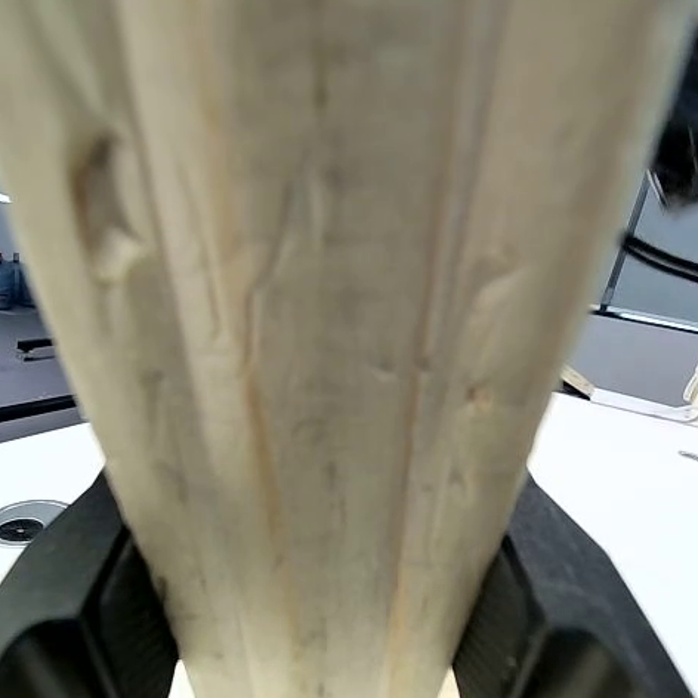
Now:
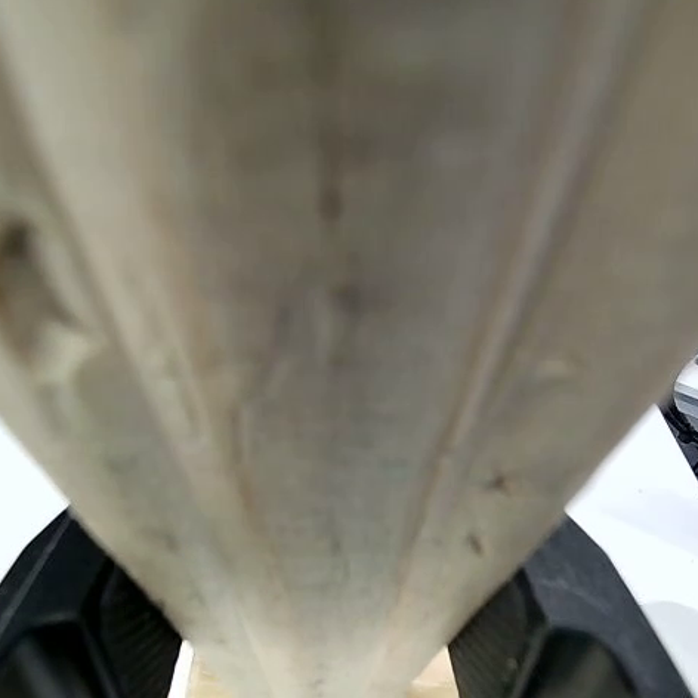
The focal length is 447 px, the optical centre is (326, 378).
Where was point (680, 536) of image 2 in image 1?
out of view
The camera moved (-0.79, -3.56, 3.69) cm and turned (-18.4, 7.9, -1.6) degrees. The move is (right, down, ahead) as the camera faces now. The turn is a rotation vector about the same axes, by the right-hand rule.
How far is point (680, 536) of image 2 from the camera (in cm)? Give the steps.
In image 1: out of view, so can't triangulate
Estimated depth ≈ 37.9 cm
